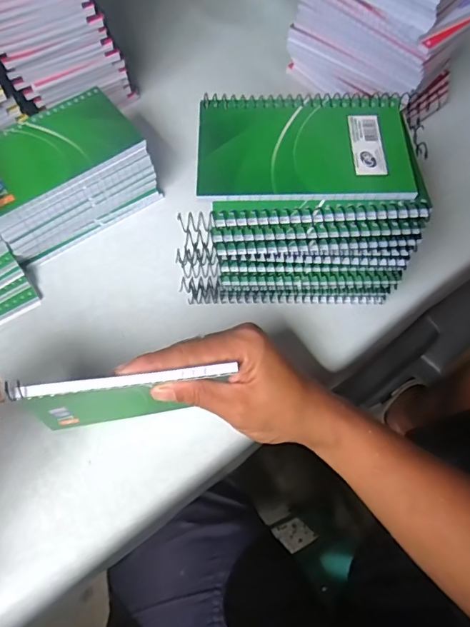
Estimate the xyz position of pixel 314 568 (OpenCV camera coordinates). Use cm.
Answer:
(8.3, 26.6, 49.4)

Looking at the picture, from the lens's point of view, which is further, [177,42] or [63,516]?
[177,42]

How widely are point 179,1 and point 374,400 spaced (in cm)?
75.9

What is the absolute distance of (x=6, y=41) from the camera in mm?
360

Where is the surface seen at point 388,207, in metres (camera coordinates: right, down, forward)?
(0.091, -0.063, 0.280)

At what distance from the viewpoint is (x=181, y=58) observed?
0.511 metres

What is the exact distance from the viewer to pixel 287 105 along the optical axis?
1.023 feet

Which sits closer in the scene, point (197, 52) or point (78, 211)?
point (78, 211)

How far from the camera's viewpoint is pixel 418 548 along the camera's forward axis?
0.977 feet

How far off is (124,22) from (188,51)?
81 mm

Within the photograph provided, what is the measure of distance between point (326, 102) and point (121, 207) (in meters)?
0.189

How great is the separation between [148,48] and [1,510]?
46.6 cm

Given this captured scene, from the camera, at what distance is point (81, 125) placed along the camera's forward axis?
1.262 feet

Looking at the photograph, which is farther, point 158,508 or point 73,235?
point 73,235

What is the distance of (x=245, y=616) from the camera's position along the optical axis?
40.4 centimetres

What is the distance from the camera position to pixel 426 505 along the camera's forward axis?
0.287 meters

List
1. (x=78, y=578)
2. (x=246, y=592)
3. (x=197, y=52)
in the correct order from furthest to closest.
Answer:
(x=197, y=52)
(x=246, y=592)
(x=78, y=578)

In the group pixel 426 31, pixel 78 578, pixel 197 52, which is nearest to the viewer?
pixel 78 578

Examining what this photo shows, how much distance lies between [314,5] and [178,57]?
16.5cm

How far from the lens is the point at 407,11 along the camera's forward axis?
0.353 meters

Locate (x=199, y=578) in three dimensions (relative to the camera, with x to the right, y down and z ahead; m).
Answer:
(-0.032, 0.238, 0.425)

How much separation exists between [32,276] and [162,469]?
0.624ft

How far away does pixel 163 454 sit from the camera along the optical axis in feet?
1.081
